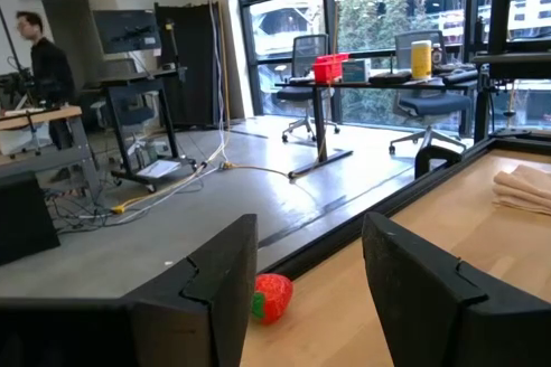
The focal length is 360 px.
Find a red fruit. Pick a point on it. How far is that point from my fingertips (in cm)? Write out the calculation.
Where the fingertips would meet: pixel (313, 232), depth ≈ 11.0 cm
Red fruit: pixel (272, 284), depth ≈ 33.5 cm
Forward = object depth - fingertip depth = 33.5 - 11.0 = 22.5 cm
Right of the fingertips ≈ -1.7 cm
Down from the fingertips ≈ 8.8 cm
Distance = √(forward² + right² + down²) = √(22.5² + (-1.7)² + 8.8²) = 24.2 cm
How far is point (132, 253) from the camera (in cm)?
215.7
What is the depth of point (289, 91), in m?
2.908
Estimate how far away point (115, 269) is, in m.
1.999
